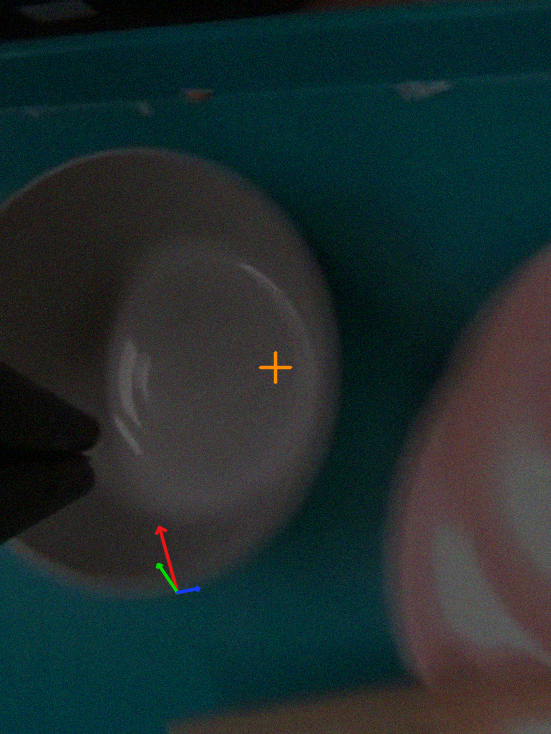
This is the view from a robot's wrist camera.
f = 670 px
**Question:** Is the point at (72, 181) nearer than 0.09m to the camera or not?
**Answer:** no

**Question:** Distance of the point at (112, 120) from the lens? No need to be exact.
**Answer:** 0.24m

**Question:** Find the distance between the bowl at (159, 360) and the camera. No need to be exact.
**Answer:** 0.23m

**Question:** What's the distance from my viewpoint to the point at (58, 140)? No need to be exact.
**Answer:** 0.25m

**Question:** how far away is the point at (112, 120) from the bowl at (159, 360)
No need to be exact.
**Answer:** 0.09m

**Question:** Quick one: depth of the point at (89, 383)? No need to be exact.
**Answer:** 0.23m

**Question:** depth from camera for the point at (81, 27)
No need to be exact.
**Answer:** 0.24m

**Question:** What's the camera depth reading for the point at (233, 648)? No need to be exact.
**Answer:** 0.22m

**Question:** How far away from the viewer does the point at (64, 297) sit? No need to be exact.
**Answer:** 0.22m

